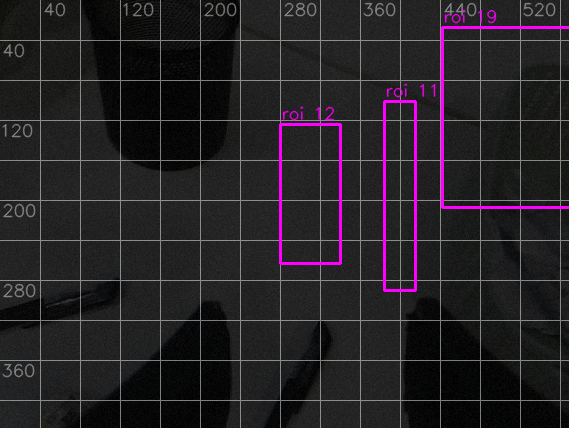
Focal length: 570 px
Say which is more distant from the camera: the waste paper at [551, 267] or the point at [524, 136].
The point at [524, 136].
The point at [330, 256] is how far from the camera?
About 0.364 m.
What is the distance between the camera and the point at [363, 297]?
About 0.352 m.
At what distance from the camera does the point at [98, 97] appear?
About 0.407 m.
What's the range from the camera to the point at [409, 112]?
About 0.449 m.
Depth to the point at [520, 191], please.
About 0.315 m.
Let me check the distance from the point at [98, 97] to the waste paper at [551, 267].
About 0.317 m.
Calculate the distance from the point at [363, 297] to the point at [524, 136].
About 0.173 m.
